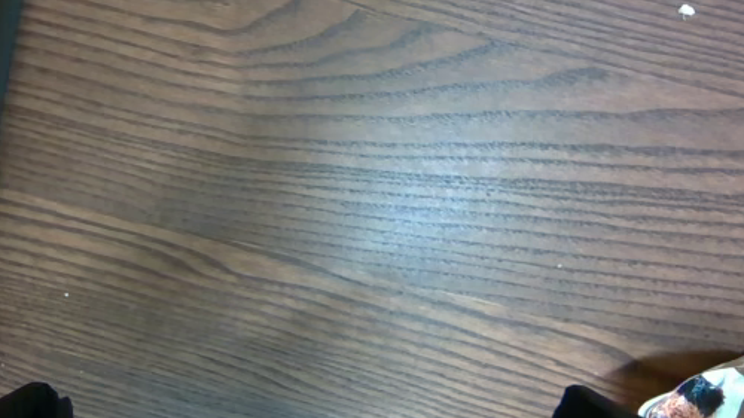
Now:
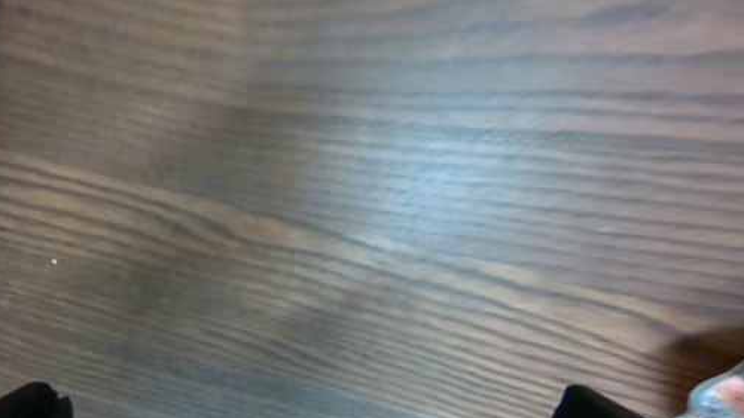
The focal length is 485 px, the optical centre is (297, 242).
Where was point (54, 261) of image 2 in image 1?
[66, 294]
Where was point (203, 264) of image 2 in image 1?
[202, 296]
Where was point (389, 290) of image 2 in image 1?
[369, 320]
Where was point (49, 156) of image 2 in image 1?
[64, 199]
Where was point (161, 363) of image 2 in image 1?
[163, 387]
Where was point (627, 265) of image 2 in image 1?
[582, 297]
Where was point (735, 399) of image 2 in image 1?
[677, 417]
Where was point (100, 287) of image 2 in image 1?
[108, 318]
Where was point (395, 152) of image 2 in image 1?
[374, 196]
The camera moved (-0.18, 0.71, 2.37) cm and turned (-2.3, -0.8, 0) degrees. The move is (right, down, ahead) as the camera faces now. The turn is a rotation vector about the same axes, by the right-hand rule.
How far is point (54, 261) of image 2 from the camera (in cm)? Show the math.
Same point in image 1: (66, 294)
Lens distortion: small
With the camera's turn undone = (66, 294) rotated by (2.3, 0.8, 0) degrees = (75, 274)
Disparity in x = 75 − 54 = 21 px
Pixels from centre = 75 − 297 = -222 px
Depth = (focal length × move right − pixels from centre × move ahead) / disparity = (485 × (-0.18) − (-222) × 2.37) / 21 = (-87.3 − (-526.14)) / 21 = 438.84 / 21 = 20.9 cm
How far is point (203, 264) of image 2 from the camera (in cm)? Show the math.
Same point in image 1: (202, 296)
Lens distortion: small
With the camera's turn undone = (202, 296) rotated by (2.3, 0.8, 0) degrees = (209, 276)
Disparity in y = 276 − 264 = 12 px
Pixels from centre = 276 − 242 = 34 px
Depth = (focal length × move down − pixels from centre × move ahead) / disparity = (485 × 0.71 − 34 × 2.37) / 12 = (344.35 − 80.58) / 12 = 263.77 / 12 = 22.0 cm
